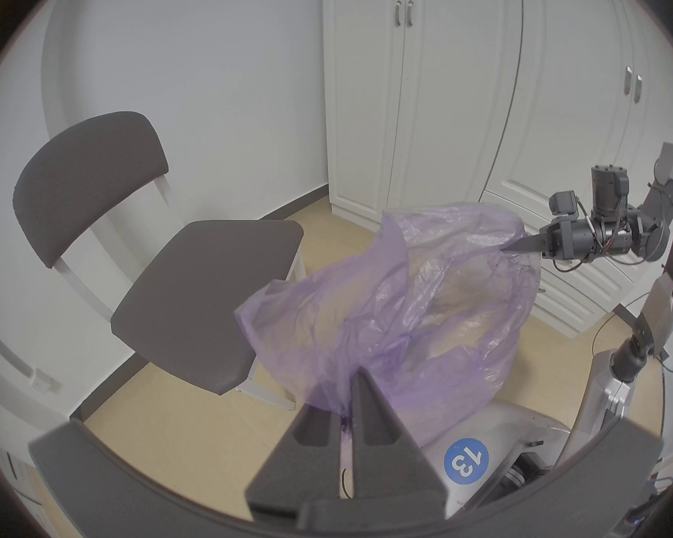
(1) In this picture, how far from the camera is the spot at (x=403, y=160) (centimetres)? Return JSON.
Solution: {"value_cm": 75.7}
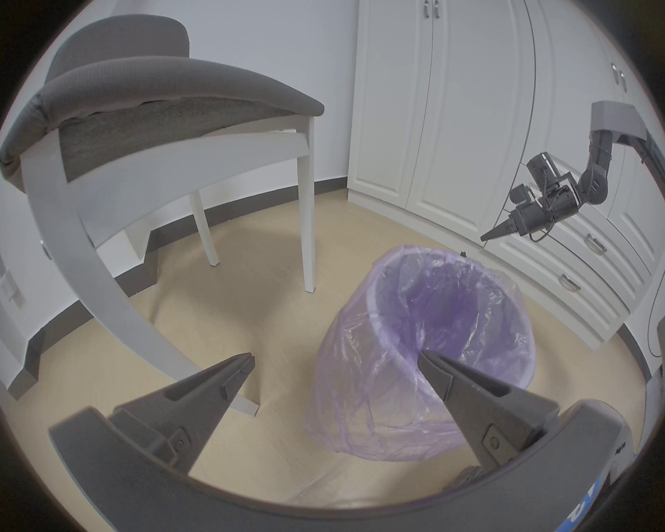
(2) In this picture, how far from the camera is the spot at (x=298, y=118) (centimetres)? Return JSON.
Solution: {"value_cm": 24.3}
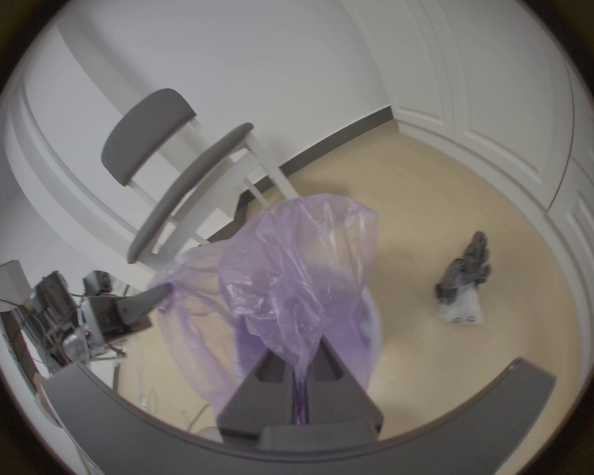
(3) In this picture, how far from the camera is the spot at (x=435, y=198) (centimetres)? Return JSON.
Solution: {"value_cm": 41.2}
